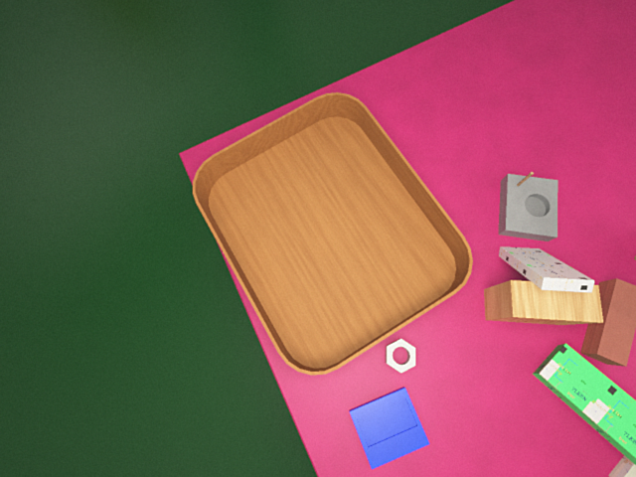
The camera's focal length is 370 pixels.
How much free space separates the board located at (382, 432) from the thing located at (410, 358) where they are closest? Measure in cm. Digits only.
2.0

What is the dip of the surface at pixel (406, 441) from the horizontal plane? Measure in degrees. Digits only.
0

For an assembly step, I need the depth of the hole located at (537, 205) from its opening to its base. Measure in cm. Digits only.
1.2

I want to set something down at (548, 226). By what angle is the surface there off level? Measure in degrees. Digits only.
0

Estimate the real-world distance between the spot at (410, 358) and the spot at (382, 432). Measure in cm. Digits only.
10.5

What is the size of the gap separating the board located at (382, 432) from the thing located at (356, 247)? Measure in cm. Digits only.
6.0

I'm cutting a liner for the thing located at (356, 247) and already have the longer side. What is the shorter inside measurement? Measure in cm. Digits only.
28.5

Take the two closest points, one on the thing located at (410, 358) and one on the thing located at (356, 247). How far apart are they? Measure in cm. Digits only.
1.3

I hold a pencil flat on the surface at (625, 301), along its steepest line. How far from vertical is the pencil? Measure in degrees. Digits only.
90

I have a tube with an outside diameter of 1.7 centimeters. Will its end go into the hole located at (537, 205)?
Yes.

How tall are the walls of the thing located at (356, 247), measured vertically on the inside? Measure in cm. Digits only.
5.9

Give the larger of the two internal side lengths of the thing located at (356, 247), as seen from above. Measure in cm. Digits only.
34.6

